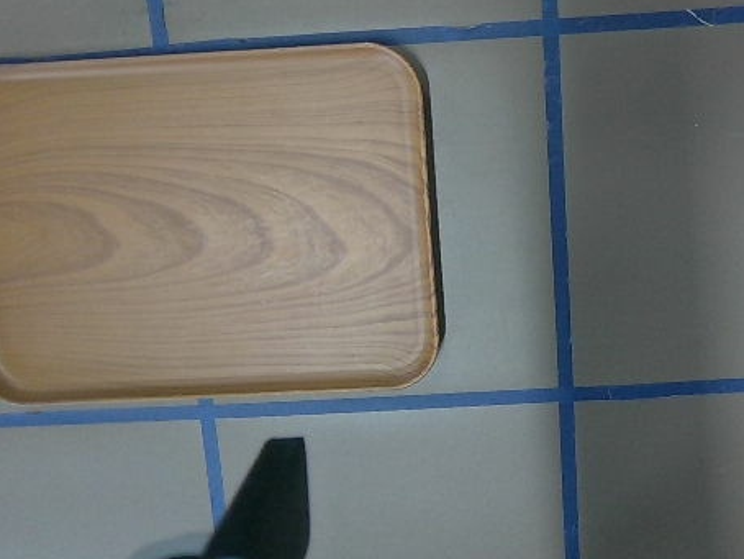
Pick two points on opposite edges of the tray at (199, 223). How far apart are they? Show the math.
Real size ≈ 22.4 cm
Edge pixels: (181, 56), (200, 393)
Size in the image = √((200 − 181)² + (393 − 56)²) = 338 px
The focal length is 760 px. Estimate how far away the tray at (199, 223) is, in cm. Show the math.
Distance = focal length × real size ÷ size in the image = 760 × 22.4 ÷ 338 = 50.4 cm
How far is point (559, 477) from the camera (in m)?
0.518
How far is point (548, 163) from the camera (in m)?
0.483
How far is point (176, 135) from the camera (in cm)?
48.4
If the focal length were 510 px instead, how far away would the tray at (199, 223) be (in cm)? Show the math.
Distance = focal length × real size ÷ size in the image = 510 × 22.4 ÷ 338 = 33.8 cm
